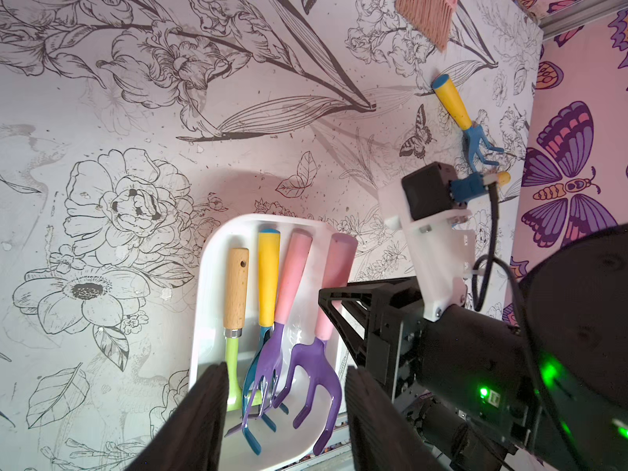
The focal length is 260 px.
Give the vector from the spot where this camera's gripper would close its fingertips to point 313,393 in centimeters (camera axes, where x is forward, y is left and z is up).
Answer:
(19.4, -0.7, -11.1)

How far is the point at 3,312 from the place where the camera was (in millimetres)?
193

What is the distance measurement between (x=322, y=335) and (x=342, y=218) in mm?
155

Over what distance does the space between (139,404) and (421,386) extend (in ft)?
0.876

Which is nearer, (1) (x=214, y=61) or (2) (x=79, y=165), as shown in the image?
(2) (x=79, y=165)

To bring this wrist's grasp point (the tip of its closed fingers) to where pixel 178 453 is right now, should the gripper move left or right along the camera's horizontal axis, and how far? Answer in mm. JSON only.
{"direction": "left", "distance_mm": 21}

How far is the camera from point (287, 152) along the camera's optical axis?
12.35 inches

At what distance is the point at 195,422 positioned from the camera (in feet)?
0.213

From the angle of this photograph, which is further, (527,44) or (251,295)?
(527,44)

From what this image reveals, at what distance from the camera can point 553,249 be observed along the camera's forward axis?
0.619m

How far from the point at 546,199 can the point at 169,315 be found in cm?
76.6

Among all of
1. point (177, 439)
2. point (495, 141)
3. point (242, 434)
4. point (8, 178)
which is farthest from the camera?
point (495, 141)

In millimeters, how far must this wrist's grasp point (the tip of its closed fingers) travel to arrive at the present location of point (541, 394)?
114

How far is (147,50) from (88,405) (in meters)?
0.317

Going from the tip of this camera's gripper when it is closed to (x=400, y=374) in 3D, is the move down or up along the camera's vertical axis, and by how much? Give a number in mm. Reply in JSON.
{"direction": "down", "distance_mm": 33}

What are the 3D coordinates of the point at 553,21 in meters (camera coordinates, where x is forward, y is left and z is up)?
(0.605, -0.503, 0.425)

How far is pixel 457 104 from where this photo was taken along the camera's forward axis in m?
0.443

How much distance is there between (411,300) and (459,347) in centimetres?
4.2

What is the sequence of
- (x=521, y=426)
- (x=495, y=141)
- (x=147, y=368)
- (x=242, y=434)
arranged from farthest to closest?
(x=495, y=141), (x=242, y=434), (x=147, y=368), (x=521, y=426)

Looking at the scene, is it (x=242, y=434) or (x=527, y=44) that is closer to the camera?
(x=242, y=434)

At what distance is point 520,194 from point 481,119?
257 millimetres

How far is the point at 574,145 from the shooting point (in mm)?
597

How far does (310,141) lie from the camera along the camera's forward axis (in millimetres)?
329

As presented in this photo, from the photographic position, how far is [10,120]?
18.4 cm

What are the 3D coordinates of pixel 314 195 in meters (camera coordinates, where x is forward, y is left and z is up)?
(0.340, 0.002, 0.049)

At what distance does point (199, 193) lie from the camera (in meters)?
0.265

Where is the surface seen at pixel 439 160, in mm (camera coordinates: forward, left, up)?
(465, -208, 119)
